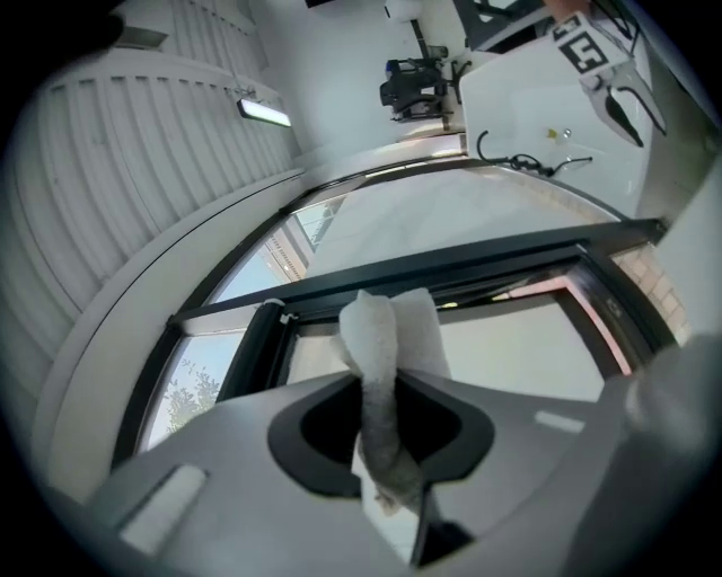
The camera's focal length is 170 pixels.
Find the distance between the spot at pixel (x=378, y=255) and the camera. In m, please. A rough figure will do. The spot at pixel (x=378, y=255) sits about 0.57 meters away.
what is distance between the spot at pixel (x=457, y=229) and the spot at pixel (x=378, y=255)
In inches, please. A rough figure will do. Close to 13 inches.
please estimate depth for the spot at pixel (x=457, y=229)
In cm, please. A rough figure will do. 58 centimeters.
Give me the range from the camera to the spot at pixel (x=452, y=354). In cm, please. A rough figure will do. It's roughly 29 centimeters from the lens.
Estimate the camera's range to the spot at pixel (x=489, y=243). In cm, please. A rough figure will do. Close to 33 centimeters.
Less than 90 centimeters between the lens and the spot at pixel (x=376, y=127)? no
